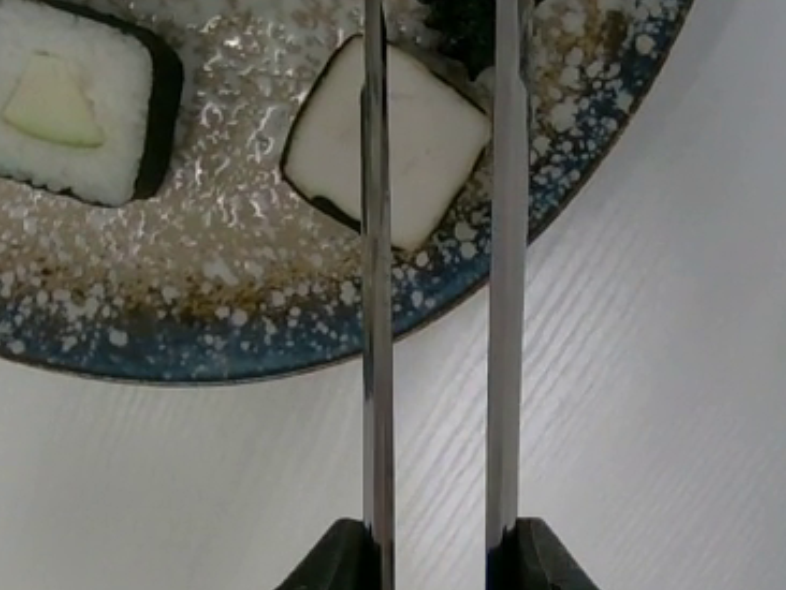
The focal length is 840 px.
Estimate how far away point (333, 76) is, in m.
0.191
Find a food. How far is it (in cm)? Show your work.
Location: (74, 101)
Opposite edges: (57, 190), (88, 11)
Size in the image = sqrt((88 - 57)^2 + (190 - 11)^2) = 182 px
True size ≈ 4.1 cm
Distance = focal length * true size / size in the image = 840 * 4.1 / 182 = 18.9 cm
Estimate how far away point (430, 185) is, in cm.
19.9
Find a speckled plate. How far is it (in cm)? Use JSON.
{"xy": [217, 279], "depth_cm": 22.9}
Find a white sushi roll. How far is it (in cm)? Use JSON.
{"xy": [437, 129], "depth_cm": 19.5}
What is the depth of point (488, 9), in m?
0.202
